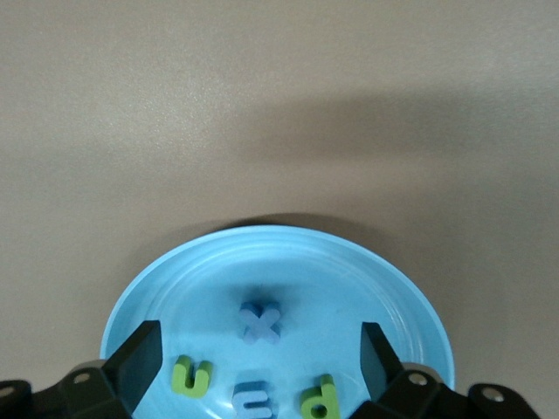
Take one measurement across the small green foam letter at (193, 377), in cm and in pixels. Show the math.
Real size ≈ 2.3 cm
Edges: (173, 372), (209, 382)
Size in the image = sqrt((209 - 173)^2 + (382 - 372)^2) = 37 px
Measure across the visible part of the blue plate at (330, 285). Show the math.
Real size ≈ 17.6 cm
Edges: (107, 324), (439, 319)
Size in the image = sqrt((439 - 107)^2 + (324 - 319)^2) = 332 px
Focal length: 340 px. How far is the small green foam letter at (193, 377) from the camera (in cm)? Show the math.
Depth = focal length * real size / size in the image = 340 * 2.3 / 37 = 21.1 cm
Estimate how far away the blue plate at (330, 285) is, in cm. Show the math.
Depth = focal length * real size / size in the image = 340 * 17.6 / 332 = 18.0 cm
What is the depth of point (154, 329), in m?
0.14
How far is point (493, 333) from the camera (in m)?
0.20
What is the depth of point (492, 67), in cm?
16.4
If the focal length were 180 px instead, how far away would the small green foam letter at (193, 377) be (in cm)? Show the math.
Depth = focal length * real size / size in the image = 180 * 2.3 / 37 = 11.2 cm
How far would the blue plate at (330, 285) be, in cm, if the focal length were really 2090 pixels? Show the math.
Depth = focal length * real size / size in the image = 2090 * 17.6 / 332 = 110.8 cm
